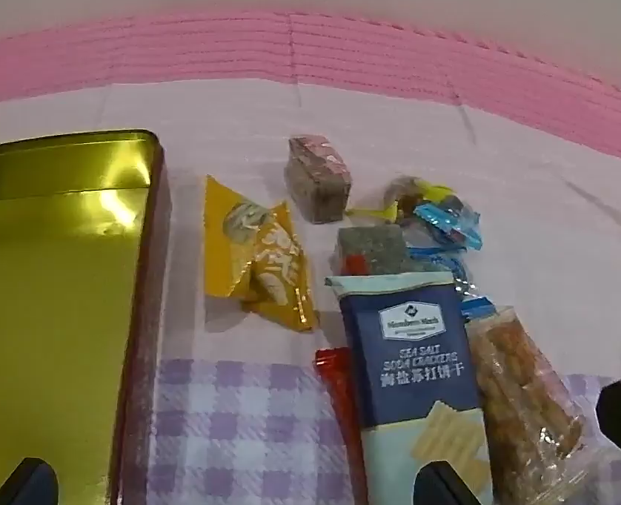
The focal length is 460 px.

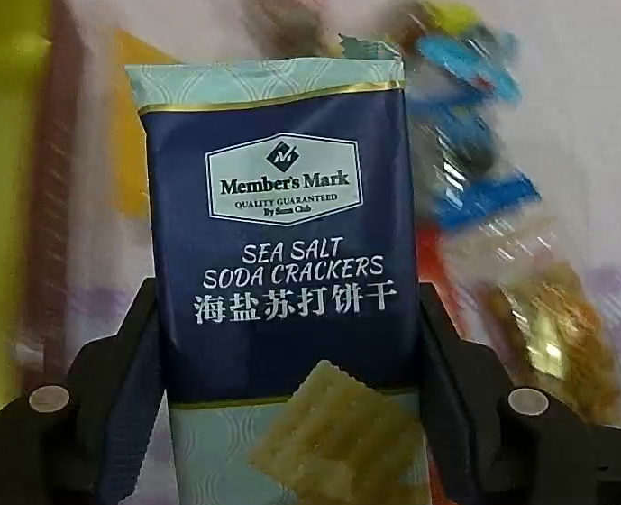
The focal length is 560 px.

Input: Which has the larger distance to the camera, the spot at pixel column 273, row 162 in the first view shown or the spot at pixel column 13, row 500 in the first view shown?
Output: The spot at pixel column 273, row 162 in the first view shown.
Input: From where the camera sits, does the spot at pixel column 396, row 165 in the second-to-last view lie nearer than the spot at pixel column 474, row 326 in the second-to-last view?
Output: No.
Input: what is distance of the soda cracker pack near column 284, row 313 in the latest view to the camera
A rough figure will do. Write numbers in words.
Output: Four inches.
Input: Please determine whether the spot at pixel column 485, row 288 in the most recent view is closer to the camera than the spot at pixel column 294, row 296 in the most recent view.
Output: No.
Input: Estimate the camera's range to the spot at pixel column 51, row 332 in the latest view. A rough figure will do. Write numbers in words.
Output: Seven inches.
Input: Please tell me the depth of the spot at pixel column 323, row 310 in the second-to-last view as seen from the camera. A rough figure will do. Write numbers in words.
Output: Nine inches.
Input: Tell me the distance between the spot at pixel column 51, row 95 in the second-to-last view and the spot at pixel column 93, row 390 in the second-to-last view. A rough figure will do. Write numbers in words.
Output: Eleven inches.
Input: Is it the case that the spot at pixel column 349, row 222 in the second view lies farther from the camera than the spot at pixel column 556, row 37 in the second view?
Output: No.
